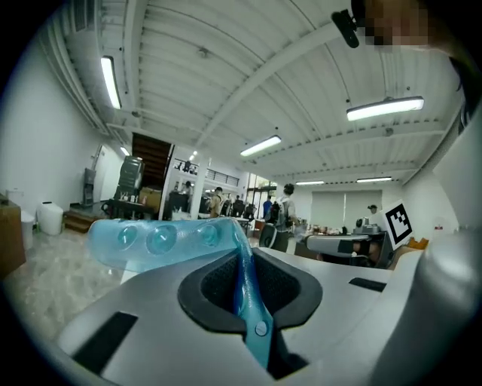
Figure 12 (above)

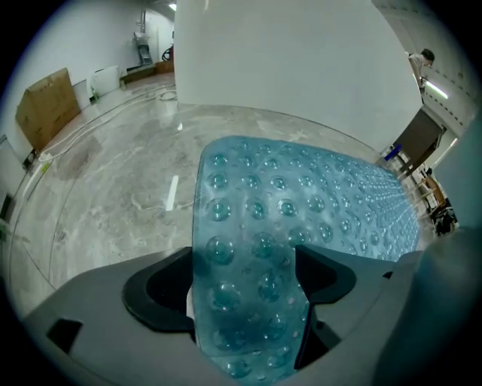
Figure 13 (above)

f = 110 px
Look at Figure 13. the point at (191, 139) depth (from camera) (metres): 0.19
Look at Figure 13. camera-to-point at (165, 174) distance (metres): 0.14
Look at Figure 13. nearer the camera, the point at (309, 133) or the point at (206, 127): point at (206, 127)
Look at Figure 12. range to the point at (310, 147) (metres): 2.33
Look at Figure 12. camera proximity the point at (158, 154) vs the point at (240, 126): point at (240, 126)
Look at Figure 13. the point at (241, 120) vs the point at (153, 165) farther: point at (241, 120)
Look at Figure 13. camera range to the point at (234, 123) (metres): 0.25
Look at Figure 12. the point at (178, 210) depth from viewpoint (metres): 2.61
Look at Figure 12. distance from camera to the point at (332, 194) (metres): 4.62
